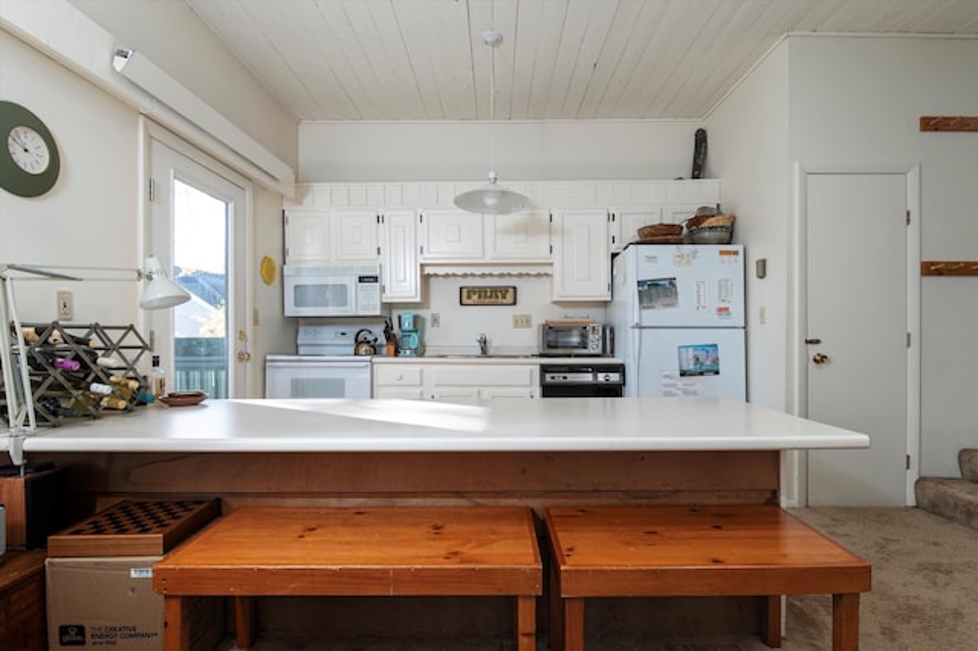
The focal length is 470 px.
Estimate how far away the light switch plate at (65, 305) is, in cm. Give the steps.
Edge pixels: (64, 290), (66, 321)
Physical size ≈ 11.7 cm
Apparent size = sqrt((66 - 64)^2 + (321 - 290)^2) = 31 px
Depth = focal length * physical size / apparent size = 470 * 11.7 / 31 = 177.4 cm
